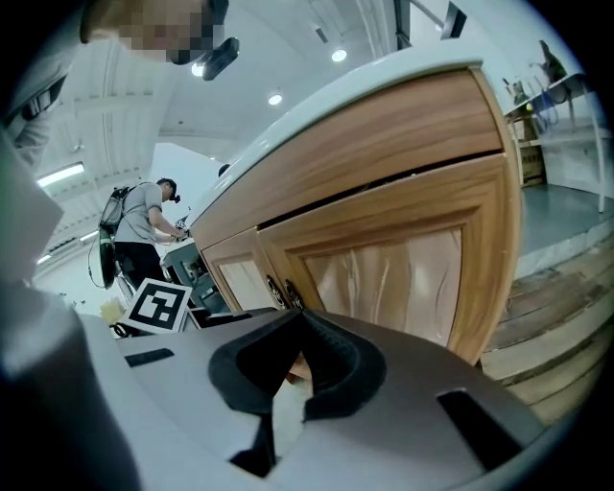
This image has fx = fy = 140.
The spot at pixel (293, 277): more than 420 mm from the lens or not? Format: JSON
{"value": false}
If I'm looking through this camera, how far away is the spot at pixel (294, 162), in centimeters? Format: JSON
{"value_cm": 13.1}
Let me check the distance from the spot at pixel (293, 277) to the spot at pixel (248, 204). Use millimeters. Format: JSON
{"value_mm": 114}
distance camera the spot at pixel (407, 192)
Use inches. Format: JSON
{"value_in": 3.7}
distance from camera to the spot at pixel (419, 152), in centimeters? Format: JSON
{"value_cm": 7.9}
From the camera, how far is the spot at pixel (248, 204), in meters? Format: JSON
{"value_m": 0.183}
